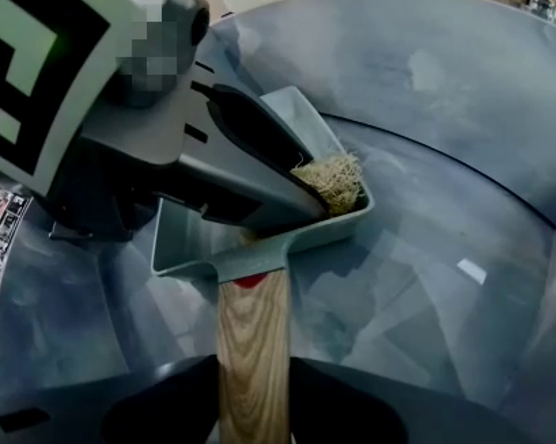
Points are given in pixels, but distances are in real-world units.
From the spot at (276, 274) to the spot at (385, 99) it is 18.4 centimetres.
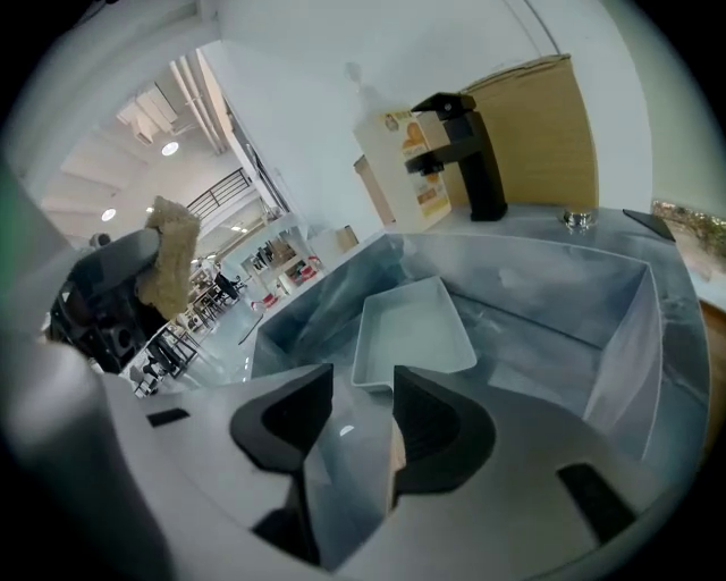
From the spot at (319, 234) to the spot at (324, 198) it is 23.9 centimetres.
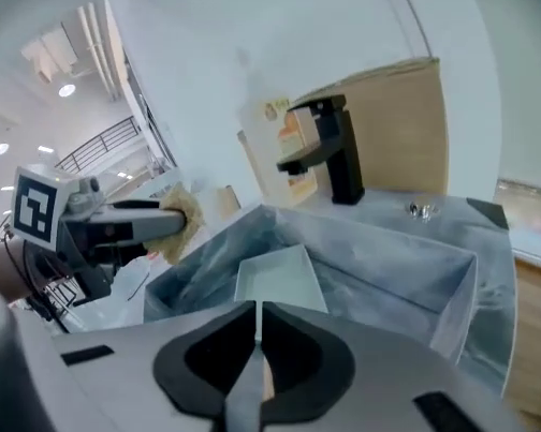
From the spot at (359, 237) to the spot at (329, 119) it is 17.9 centimetres.
